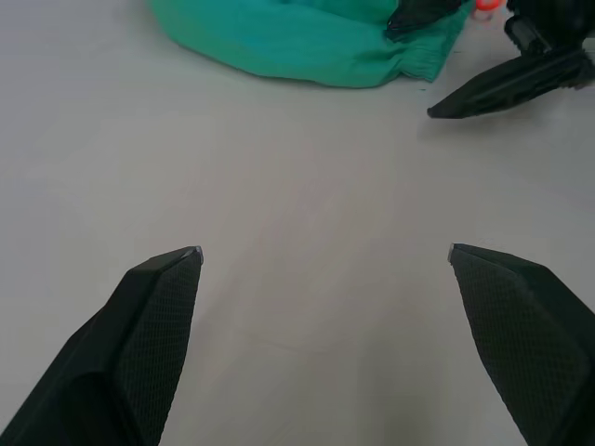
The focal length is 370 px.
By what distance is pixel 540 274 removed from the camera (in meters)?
0.073

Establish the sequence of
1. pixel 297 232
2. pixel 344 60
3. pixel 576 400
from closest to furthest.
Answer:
1. pixel 576 400
2. pixel 297 232
3. pixel 344 60

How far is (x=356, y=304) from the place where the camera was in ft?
0.506

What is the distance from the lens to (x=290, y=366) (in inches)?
5.47

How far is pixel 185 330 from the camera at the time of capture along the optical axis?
88 mm

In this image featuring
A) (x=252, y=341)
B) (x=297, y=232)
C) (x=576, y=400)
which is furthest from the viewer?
(x=297, y=232)

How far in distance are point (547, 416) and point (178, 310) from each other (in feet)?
0.247

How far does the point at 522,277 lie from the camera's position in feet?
0.238

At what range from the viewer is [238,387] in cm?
12.7

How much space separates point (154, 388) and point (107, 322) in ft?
0.054

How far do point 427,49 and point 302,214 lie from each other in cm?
14.6

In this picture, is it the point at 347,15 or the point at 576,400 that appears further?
the point at 347,15

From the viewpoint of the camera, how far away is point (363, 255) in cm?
17.1

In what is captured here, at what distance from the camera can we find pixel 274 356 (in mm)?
141

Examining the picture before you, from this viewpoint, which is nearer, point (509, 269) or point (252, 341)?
point (509, 269)

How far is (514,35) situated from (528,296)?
20.6cm

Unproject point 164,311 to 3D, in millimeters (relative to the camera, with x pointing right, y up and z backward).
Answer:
(-27, -18, -75)

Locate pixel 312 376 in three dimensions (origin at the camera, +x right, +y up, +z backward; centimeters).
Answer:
(0.6, -5.7, -13.6)

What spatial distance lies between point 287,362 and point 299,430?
0.025 metres

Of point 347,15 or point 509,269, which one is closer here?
point 509,269

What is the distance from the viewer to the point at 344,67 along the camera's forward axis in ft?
0.770

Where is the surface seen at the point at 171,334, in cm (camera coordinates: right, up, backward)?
(-2.7, -2.4, -7.8)
